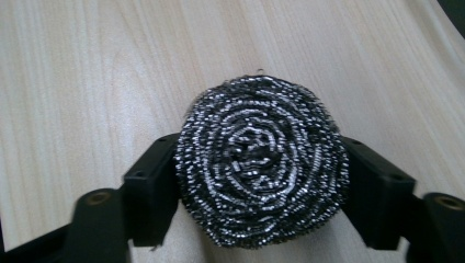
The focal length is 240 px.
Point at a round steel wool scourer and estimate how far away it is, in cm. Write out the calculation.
Location: (260, 157)
Edge pixels: (232, 80), (285, 240)
Size in the image = √((285 − 232)² + (240 − 80)²) = 169 px
True size ≈ 5.2 cm
Depth = focal length × true size / size in the image = 240 × 5.2 / 169 = 7.4 cm
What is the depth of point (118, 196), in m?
0.065
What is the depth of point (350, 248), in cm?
10.4
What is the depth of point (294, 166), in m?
0.071
